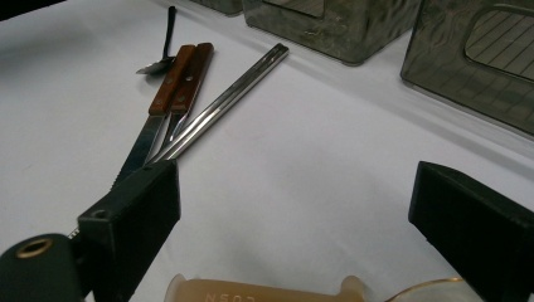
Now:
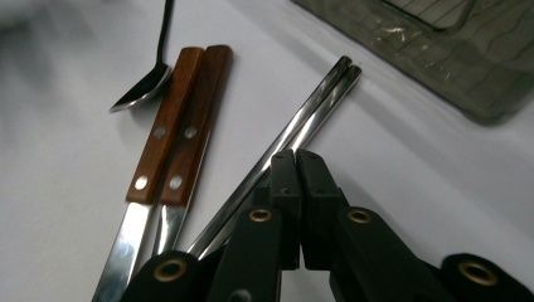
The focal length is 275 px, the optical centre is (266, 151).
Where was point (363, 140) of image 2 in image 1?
[290, 78]
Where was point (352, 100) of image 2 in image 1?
[284, 63]
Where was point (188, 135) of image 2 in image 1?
[188, 79]
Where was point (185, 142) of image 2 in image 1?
[186, 83]
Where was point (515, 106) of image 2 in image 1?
[360, 50]
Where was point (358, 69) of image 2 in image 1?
[285, 48]
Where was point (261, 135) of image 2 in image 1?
[232, 82]
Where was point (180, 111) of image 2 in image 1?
[182, 71]
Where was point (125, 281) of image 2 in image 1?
[149, 147]
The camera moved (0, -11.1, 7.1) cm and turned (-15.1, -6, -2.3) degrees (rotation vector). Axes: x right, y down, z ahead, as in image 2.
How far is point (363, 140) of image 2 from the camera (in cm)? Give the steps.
In image 1: (290, 78)
Lens distortion: small
Corrected for the turn = (290, 78) rotated by (15.1, 6, 2.3) degrees = (329, -8)
Disparity in y = -8 - 140 = -148 px
Pixels from centre = -8 - 151 = -159 px
Depth = (focal length * move down - pixels from centre * move ahead) / disparity = (275 * (-11.1) - (-159) * 7.1) / (-148) = (-3052.5 - (-1128.9)) / (-148) = -1923.6 / (-148) = 13.0 cm
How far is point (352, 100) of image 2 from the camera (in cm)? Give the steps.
In image 1: (284, 63)
Lens distortion: small
Corrected for the turn = (284, 63) rotated by (15.1, 6, 2.3) degrees = (324, -27)
Disparity in y = -27 - 100 = -127 px
Pixels from centre = -27 - 151 = -178 px
Depth = (focal length * move down - pixels from centre * move ahead) / disparity = (275 * (-11.1) - (-178) * 7.1) / (-127) = (-3052.5 - (-1263.8)) / (-127) = -1788.7 / (-127) = 14.1 cm
